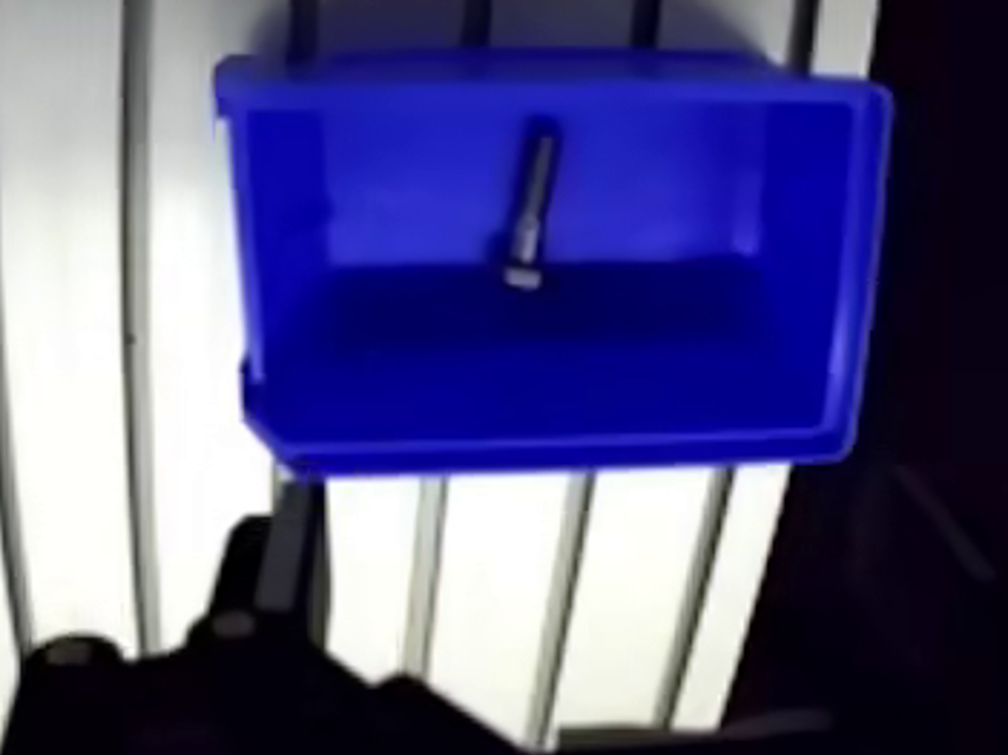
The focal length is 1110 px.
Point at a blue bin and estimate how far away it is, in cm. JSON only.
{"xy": [676, 357], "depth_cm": 32.2}
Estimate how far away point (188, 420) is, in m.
0.36
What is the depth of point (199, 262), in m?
0.34
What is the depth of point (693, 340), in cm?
33.0
